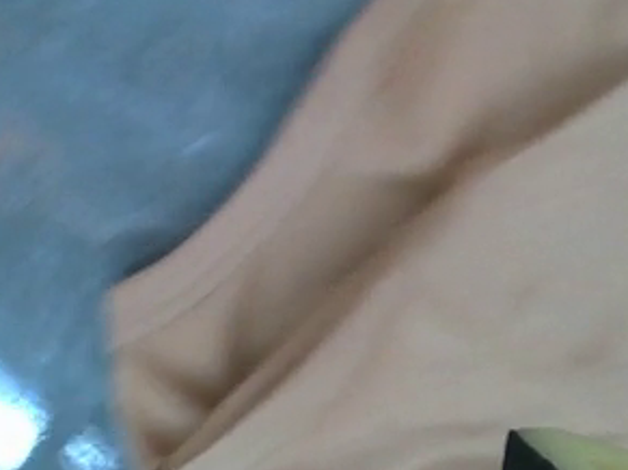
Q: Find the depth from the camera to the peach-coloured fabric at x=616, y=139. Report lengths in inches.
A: The picture puts the peach-coloured fabric at x=616, y=139 at a depth of 8.2 inches.
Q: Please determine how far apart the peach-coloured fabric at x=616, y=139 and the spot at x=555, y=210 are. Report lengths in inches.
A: The distance from the peach-coloured fabric at x=616, y=139 to the spot at x=555, y=210 is 0.9 inches.
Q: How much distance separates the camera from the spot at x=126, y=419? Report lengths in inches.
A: The spot at x=126, y=419 is at a depth of 8.5 inches.
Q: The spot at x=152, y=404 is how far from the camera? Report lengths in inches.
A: Looking through the camera, the spot at x=152, y=404 is about 8.5 inches away.
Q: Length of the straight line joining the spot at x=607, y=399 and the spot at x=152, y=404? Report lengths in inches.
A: As the crow flies, the spot at x=607, y=399 to the spot at x=152, y=404 is 4.4 inches.
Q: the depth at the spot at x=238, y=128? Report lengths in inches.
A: The picture puts the spot at x=238, y=128 at a depth of 8.1 inches.
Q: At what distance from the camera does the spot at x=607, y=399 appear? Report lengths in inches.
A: Seen from the camera, the spot at x=607, y=399 lies at a depth of 8.7 inches.
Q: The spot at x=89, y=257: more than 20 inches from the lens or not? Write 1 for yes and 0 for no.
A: 0
